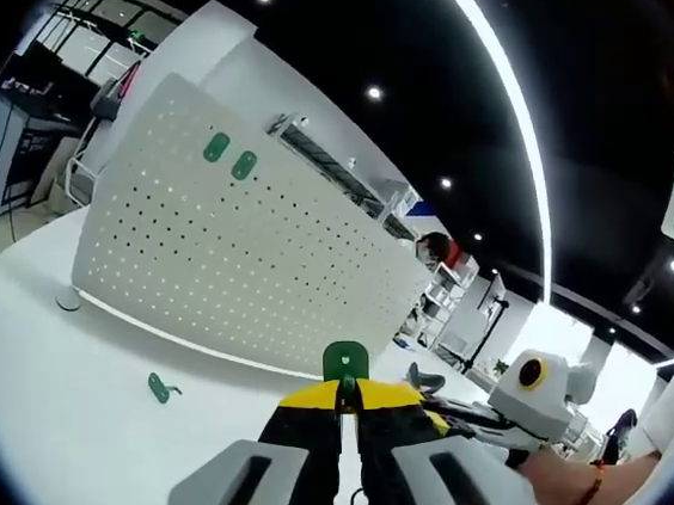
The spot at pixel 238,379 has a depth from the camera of 38.4 centimeters.
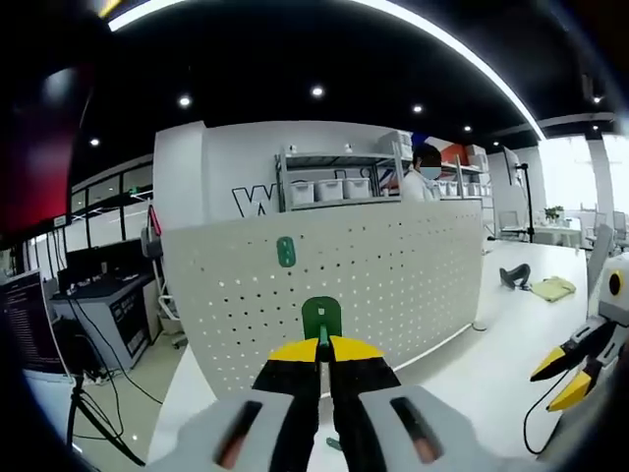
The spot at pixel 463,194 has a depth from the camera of 294.7 centimeters.
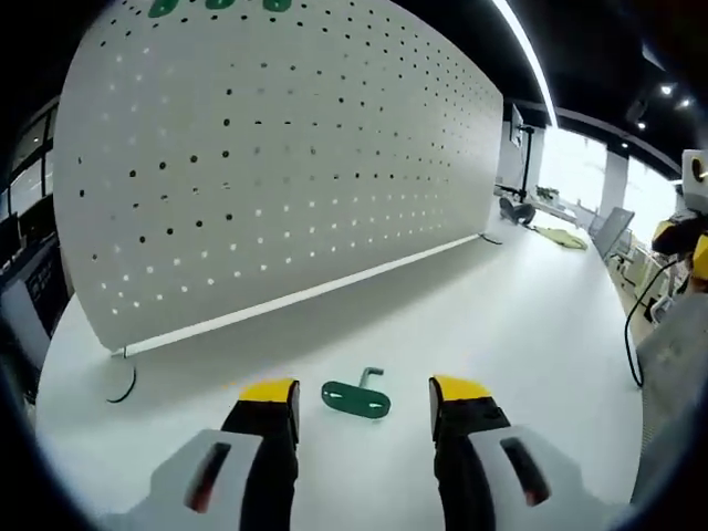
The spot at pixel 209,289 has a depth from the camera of 17.4 centimeters.
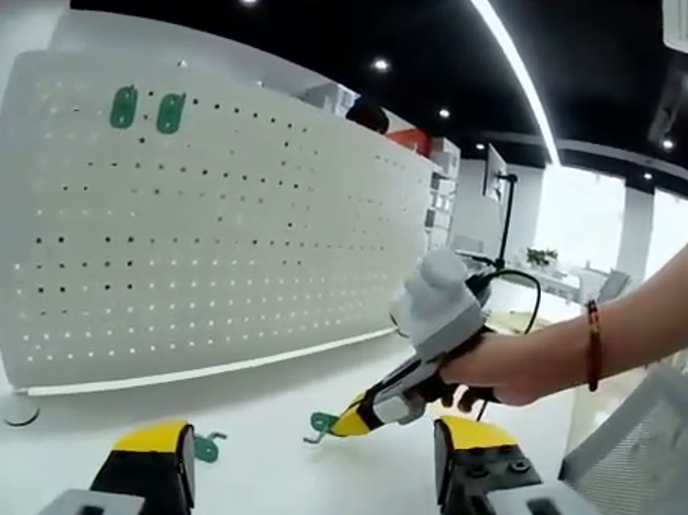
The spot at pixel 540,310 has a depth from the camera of 116.0 centimeters.
